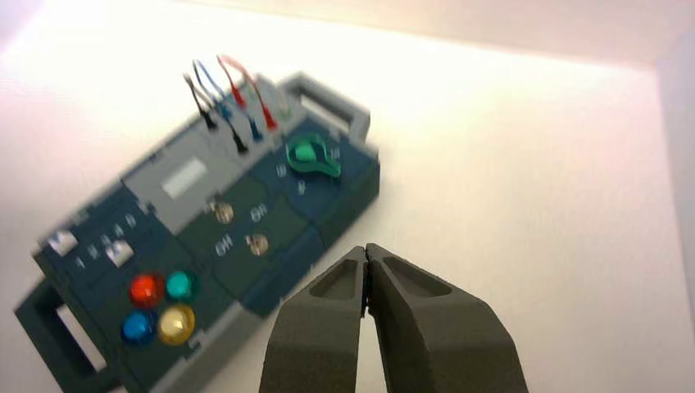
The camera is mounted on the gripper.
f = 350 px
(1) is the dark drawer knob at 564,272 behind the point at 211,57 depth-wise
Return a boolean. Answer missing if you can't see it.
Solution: missing
